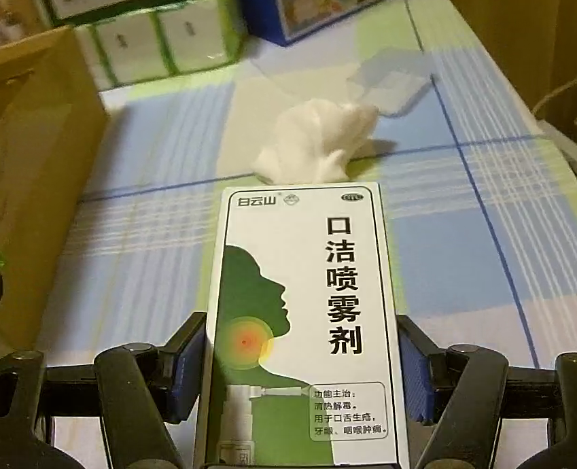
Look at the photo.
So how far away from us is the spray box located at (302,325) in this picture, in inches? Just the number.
5.2

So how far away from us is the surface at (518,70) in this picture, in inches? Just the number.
34.6

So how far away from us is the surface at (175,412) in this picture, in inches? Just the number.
4.1

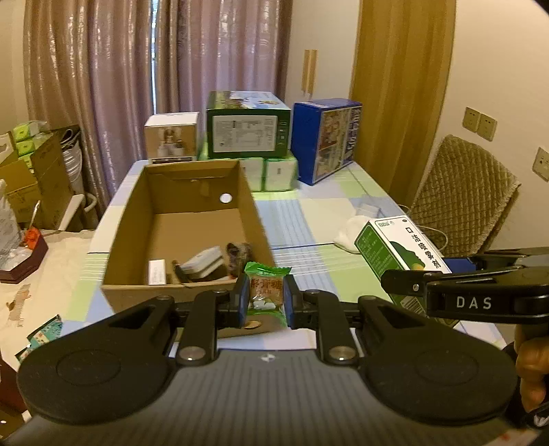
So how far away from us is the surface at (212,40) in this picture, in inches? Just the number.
48.7

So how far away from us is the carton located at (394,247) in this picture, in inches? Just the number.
7.4

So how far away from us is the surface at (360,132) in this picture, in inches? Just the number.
35.4

